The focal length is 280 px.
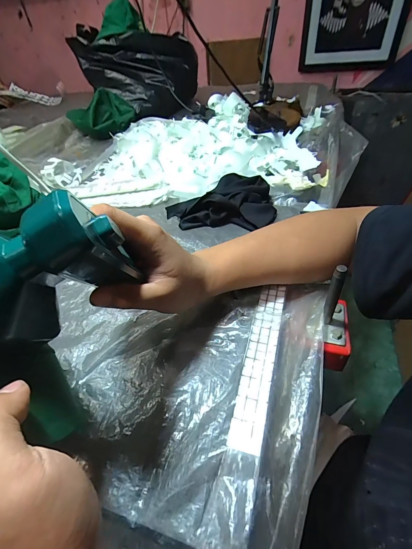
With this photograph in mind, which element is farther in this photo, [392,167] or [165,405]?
[392,167]

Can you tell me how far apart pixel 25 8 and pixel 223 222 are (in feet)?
7.504

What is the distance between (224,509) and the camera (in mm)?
198

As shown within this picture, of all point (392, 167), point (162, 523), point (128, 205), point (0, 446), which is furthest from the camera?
point (392, 167)

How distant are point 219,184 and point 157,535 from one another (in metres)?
0.490

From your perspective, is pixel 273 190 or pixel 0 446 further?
pixel 273 190

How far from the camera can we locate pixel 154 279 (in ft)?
0.785

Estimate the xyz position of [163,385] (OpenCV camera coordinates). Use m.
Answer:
(-0.040, 0.106, 0.267)

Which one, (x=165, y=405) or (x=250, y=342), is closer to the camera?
(x=165, y=405)

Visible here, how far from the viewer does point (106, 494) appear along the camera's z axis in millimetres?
208

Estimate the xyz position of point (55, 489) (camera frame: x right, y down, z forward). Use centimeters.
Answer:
(-6.0, 8.5, 11.1)

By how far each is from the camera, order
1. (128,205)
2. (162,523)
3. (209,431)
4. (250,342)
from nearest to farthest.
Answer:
(162,523) < (209,431) < (250,342) < (128,205)

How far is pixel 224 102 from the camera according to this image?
0.639 metres

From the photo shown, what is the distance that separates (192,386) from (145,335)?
0.080m

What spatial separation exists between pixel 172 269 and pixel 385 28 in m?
1.567

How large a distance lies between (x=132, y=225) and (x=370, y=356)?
4.081 feet

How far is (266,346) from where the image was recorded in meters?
0.290

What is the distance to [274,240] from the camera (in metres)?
0.325

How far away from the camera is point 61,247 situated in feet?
0.477

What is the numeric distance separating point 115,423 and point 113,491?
0.160 ft

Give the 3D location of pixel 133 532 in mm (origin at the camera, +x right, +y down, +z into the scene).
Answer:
(-50, 179, 194)

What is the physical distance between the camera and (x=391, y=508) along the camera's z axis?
0.925 feet

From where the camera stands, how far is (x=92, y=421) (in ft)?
0.815
